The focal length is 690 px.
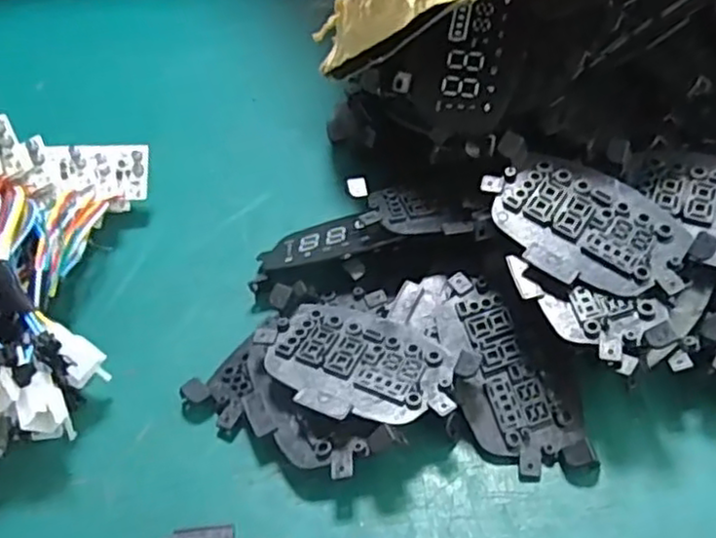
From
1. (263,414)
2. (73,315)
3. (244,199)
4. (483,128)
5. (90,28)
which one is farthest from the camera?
(90,28)

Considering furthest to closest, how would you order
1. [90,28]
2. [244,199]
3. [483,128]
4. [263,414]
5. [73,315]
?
[90,28]
[244,199]
[73,315]
[483,128]
[263,414]

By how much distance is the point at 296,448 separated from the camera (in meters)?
0.336

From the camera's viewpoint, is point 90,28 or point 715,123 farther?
point 90,28

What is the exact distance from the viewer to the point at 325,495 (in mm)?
335

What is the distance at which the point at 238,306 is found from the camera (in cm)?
43.1

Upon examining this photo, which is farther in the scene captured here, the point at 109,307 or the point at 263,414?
the point at 109,307

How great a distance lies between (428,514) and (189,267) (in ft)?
0.760

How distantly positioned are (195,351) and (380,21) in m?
0.220

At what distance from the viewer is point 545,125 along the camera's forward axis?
40.4 cm

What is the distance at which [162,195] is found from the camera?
0.512m

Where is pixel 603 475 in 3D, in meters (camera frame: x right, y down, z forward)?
(0.118, 0.099, 0.322)

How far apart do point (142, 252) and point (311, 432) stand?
0.666 ft

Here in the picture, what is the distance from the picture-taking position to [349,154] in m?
0.524

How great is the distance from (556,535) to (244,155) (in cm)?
36.2

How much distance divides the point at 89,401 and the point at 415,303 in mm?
187

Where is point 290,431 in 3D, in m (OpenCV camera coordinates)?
(-0.033, 0.081, 0.345)

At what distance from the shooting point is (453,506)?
12.63 inches

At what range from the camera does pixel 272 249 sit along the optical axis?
0.449 meters

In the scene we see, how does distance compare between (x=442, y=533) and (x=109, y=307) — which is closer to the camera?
(x=442, y=533)

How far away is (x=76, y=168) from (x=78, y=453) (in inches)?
7.87

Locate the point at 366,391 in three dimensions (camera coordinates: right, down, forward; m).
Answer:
(0.005, 0.060, 0.337)

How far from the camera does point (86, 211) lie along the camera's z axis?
464 mm
